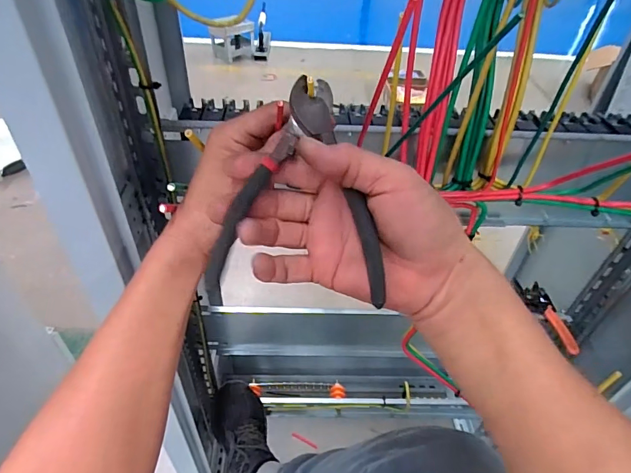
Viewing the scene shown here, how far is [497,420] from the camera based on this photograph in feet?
0.83

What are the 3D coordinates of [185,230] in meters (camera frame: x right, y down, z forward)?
(-0.097, -0.004, 0.304)

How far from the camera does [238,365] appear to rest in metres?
1.17

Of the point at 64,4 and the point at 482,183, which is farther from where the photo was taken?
the point at 482,183

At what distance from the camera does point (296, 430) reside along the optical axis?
1.12 meters

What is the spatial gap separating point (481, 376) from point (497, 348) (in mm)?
21

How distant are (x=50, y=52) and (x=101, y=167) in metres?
0.09

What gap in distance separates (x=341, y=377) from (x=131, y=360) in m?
0.98

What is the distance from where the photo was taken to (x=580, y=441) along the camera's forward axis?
23.5 centimetres

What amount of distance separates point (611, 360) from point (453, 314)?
1.857 feet

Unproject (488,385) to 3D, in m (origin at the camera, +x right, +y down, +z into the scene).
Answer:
(0.106, 0.091, 0.254)

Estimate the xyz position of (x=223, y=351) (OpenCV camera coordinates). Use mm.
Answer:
(-174, 217, 770)

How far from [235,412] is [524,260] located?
2.245ft

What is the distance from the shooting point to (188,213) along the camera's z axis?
308mm

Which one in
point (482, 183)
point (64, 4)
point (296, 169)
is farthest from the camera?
point (482, 183)

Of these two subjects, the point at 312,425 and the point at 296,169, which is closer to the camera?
the point at 296,169

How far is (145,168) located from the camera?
485mm

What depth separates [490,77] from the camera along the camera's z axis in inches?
16.49

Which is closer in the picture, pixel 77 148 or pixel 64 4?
pixel 77 148

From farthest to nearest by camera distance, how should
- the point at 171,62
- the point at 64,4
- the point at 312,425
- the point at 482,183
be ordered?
the point at 312,425 → the point at 171,62 → the point at 482,183 → the point at 64,4

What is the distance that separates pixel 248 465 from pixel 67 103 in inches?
27.31

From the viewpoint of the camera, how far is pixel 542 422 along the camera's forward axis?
24.2cm

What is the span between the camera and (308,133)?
10.84 inches
